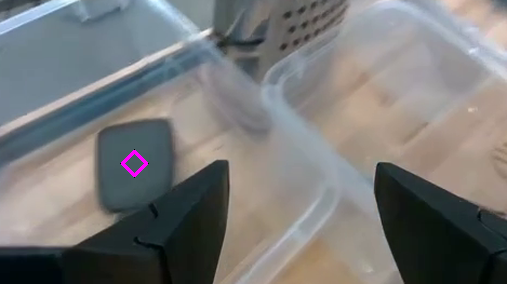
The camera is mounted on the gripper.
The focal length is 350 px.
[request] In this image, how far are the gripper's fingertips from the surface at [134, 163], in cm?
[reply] 27.6 cm
